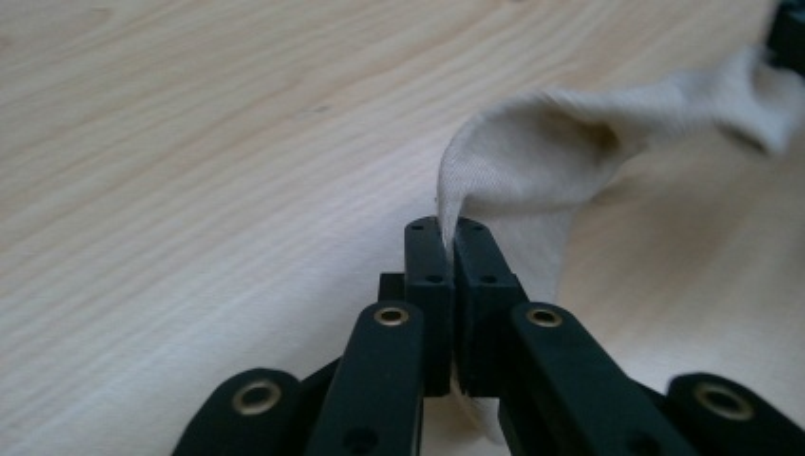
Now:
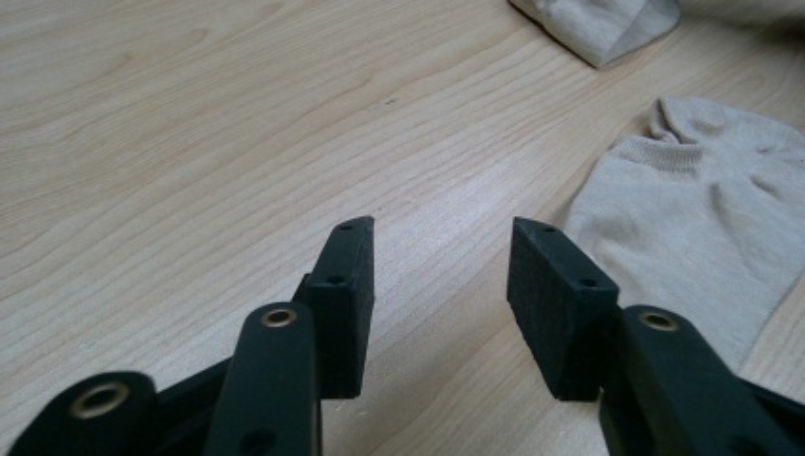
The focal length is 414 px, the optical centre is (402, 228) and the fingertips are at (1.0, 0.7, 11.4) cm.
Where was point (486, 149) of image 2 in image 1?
[428, 170]
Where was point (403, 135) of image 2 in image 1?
[332, 152]
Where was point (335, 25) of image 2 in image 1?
[265, 10]
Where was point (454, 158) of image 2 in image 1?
[389, 182]
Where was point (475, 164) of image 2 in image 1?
[413, 189]
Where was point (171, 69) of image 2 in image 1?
[59, 60]
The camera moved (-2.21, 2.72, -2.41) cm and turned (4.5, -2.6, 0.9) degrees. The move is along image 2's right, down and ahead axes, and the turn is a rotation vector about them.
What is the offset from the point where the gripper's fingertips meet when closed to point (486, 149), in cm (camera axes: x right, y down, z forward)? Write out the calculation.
In image 1: (428, 170)
Lens distortion: small
With the camera's turn undone = (428, 170) rotated by (-4.5, 2.6, -0.9) degrees = (446, 202)
Parallax in y = 202 - 149 = 53 px
Pixels from centre = 202 - 228 = -26 px
Depth = (focal length * move down - pixels from centre * move ahead) / parallax = (414 * 2.72 - (-26) * (-2.41)) / 53 = (1126.08 - 62.66) / 53 = 1063.42 / 53 = 20.1 cm
Right of the camera = (x - centre x) * depth / focal length = (486 - 402) * 20.1 / 414 = 4.1 cm
Down from the camera = (y - centre y) * depth / focal length = (149 - 228) * 20.1 / 414 = -3.8 cm
Offset = (right, down, depth) - fingertips = (4.1, -3.8, 20.1) - (1.0, 0.7, 11.4) = (3.1, -4.5, 8.7) cm
Between the fingers? no
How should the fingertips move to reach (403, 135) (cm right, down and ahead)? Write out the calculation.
In image 1: (332, 152)
Lens distortion: small
With the camera's turn undone = (332, 152) rotated by (-4.5, 2.6, -0.9) degrees = (351, 187)
Parallax in x = 351 - 403 = -52 px
Pixels from centre = 351 - 402 = -51 px
Depth = (focal length * move right - pixels from centre * move ahead) / parallax = (414 * (-2.21) - (-51) * (-2.41)) / (-52) = (-914.94 - 122.91) / (-52) = -1037.85 / (-52) = 20.0 cm
Right of the camera = (x - centre x) * depth / focal length = (403 - 402) * 20.0 / 414 = 0.0 cm
Down from the camera = (y - centre y) * depth / focal length = (135 - 228) * 20.0 / 414 = -4.5 cm
Offset = (right, down, depth) - fingertips = (0.0, -4.5, 20.0) - (1.0, 0.7, 11.4) = (-1.0, -5.2, 8.6) cm
Between the fingers? no
